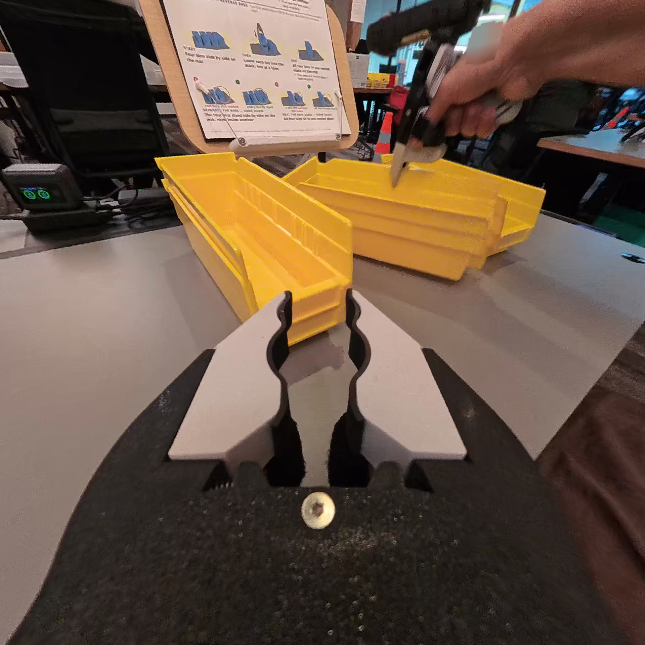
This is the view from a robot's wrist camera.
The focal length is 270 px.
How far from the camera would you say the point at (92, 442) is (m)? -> 0.213
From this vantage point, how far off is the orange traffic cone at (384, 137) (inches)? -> 73.0
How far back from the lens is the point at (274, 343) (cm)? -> 9.8
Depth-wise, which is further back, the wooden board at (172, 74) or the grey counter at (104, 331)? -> wooden board
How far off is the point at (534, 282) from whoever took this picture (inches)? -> 16.5
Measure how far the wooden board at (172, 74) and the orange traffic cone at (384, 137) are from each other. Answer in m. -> 1.846
